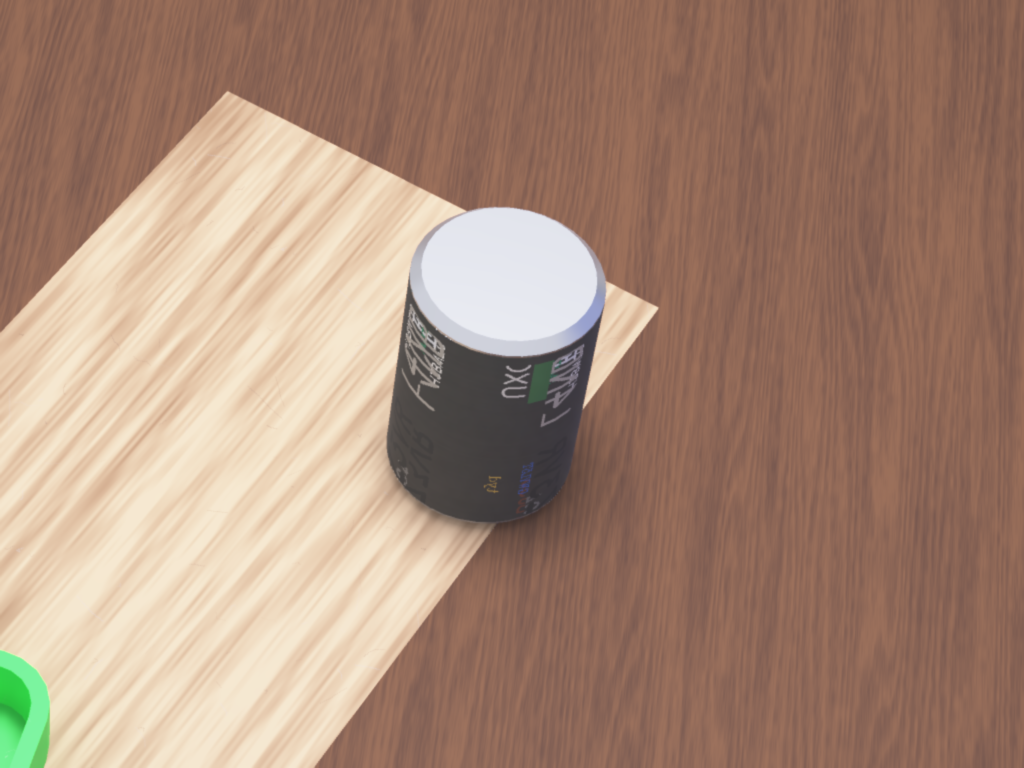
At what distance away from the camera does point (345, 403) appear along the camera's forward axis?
51.35 inches

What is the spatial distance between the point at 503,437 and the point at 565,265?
0.069 meters

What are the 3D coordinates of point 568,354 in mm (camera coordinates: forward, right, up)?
(1202, 21, 11)

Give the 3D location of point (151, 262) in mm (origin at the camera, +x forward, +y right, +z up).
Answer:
(1340, -149, 50)

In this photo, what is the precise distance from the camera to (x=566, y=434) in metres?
1.250

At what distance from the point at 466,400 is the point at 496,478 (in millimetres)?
46

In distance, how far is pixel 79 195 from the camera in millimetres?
1359

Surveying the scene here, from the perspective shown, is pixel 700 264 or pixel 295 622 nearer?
pixel 295 622

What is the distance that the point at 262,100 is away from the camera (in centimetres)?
140.7

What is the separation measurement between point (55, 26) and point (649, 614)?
389 millimetres

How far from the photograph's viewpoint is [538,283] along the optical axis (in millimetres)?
1209

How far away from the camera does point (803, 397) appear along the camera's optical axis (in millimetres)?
1335

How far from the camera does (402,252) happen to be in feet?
4.460

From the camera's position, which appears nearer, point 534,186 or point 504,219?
point 504,219

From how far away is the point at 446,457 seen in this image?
48.92 inches

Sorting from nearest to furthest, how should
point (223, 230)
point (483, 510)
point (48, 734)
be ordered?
point (48, 734), point (483, 510), point (223, 230)

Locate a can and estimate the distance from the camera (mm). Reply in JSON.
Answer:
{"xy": [493, 363], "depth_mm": 1194}

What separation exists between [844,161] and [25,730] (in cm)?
47.1
